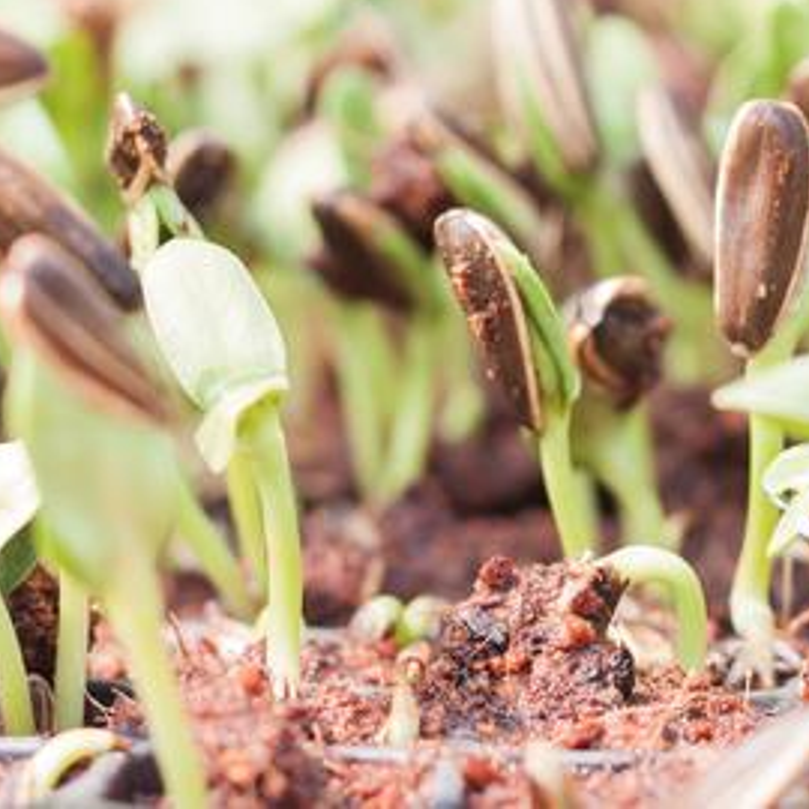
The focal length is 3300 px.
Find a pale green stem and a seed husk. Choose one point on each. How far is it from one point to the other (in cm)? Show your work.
Pale green stem: at (277, 546), depth ~ 15.8 cm
Seed husk: at (537, 40), depth ~ 19.2 cm
Gap in the image plane ~ 2.8 cm
Depth gap = 19.2 - 15.8 = 3.4 cm
Total distance = sqrt(gap in the image plane**2 + depth gap**2) = sqrt(2.8**2 + 3.4**2) = 4.4 cm
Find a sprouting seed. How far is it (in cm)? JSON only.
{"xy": [762, 220], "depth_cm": 16.0}
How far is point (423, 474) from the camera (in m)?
0.201
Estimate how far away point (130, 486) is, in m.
0.135
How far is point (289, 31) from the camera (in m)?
0.213
